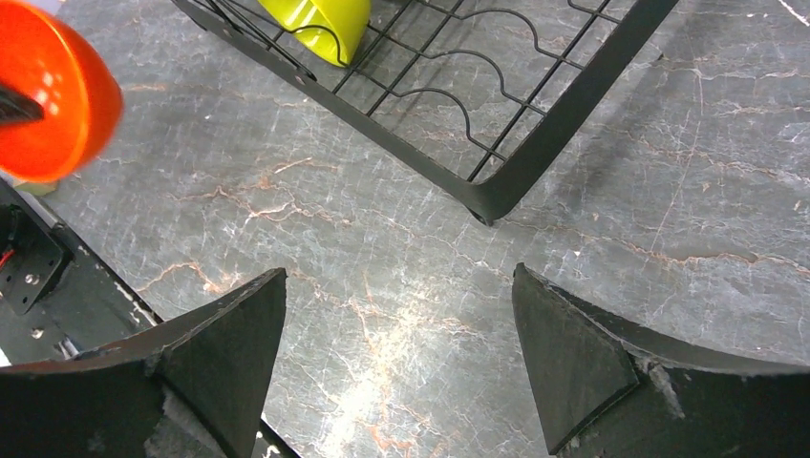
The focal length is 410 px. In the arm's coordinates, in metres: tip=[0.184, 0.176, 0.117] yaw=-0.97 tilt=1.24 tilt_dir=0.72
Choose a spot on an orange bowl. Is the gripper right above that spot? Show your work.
Orange bowl: at (54, 71)
Going straight down, the gripper lands at: (462, 314)
Error right in the image ≈ -0.259 m
Error up in the image ≈ 0.168 m
Image right, in the arm's axes = (cos(yaw), sin(yaw)) = (cos(-0.97), sin(-0.97)) = (0.565, -0.825)
Image up, in the arm's axes = (-sin(yaw), cos(yaw)) = (0.825, 0.565)
Move = error right × image right + error up × image up = -0.259 × (0.565, -0.825) + 0.168 × (0.825, 0.565) = (-0.008, 0.309) m
Goal = tip + move = (0.184, 0.176) + (-0.008, 0.309) = (0.176, 0.485) m
Distance to move = √((-0.008)² + 0.309²) = 0.309 m
Lined up (within 0.02 m)? 0.309 ≥ 0.02, so no
